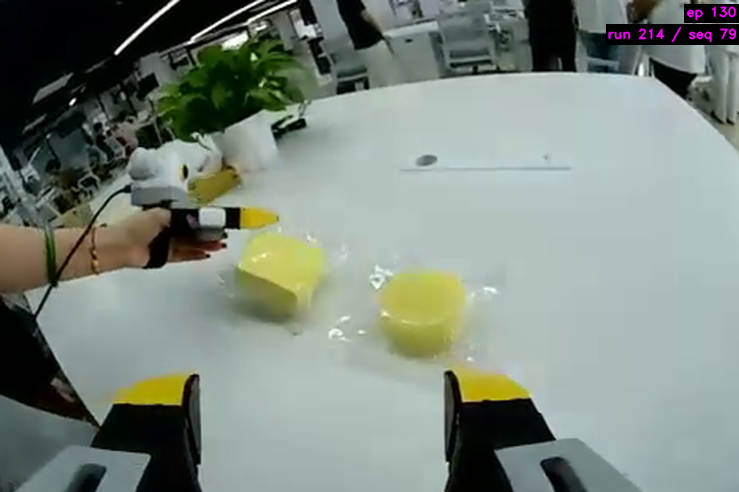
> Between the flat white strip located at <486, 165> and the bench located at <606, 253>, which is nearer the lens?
The bench, I think.
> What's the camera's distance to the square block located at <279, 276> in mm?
360 mm from the camera.
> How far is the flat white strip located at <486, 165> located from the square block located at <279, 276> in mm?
It's about 369 mm.
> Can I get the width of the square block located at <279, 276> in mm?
Somewhere near 91 mm.
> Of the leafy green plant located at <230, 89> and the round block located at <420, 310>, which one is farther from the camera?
That would be the leafy green plant.
